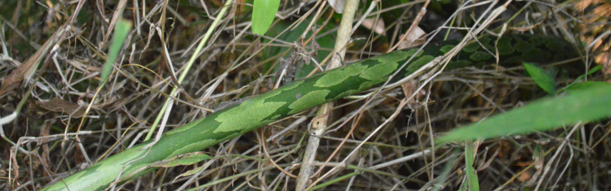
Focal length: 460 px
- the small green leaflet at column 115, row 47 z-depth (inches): 15.7
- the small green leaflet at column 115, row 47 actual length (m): 0.060
